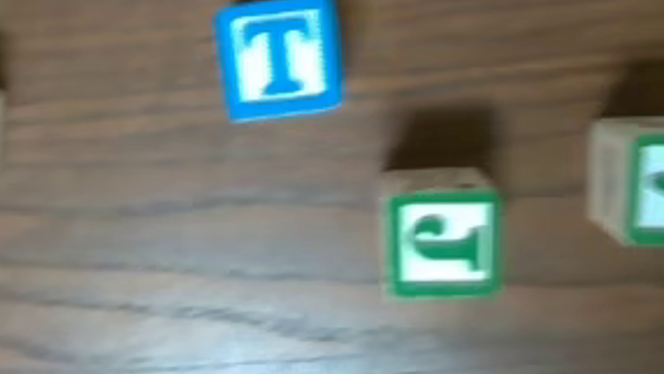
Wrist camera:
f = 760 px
What's the camera's distance to the point at (569, 56)? I need it in centimeters. Roughly is fine. 23 centimeters
The point at (330, 112) is how far from the camera? I need it in centimeters. Roughly is fine. 23 centimeters
Report the depth value at the point at (226, 279). I need it in centimeters. Roughly is fine. 24 centimeters
How far does the point at (544, 307) lie from the point of view of this shot? I need it in centimeters. Roughly is fine. 24 centimeters
i need the depth for the point at (147, 121)
I need it in centimeters. Roughly is fine. 23 centimeters
Report the depth value at the point at (500, 73). I need it in centimeters. Roughly is fine. 23 centimeters
depth from camera for the point at (351, 10)
I need it in centimeters. Roughly is fine. 22 centimeters
